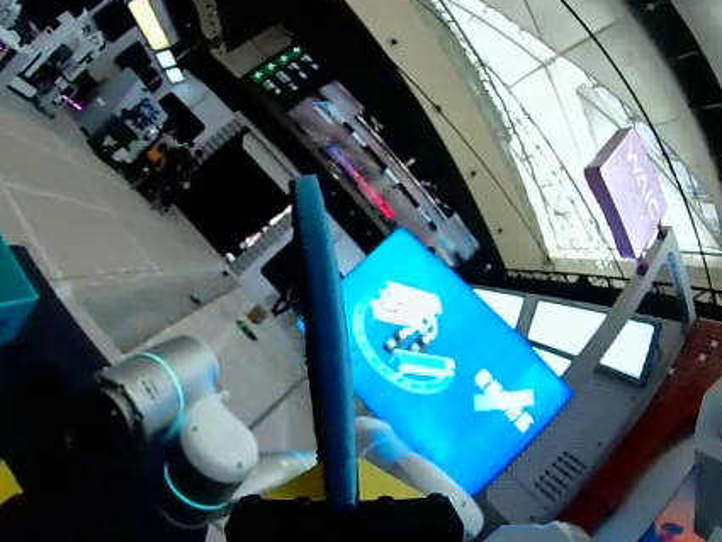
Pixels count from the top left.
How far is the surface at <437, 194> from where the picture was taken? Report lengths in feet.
Around 21.9 ft
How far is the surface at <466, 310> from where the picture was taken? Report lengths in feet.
Around 4.7 ft
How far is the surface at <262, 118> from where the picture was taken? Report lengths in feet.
Around 22.2 ft
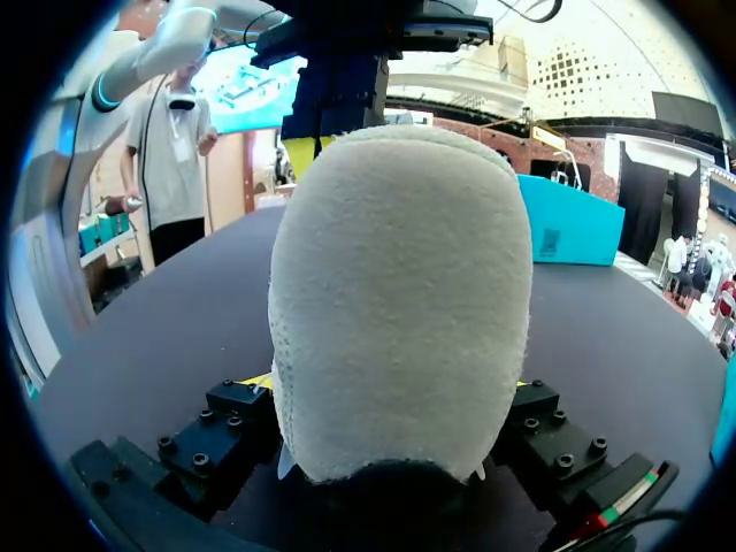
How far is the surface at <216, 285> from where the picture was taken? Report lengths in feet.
Around 0.8 ft
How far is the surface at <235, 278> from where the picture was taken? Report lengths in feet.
Around 0.9 ft
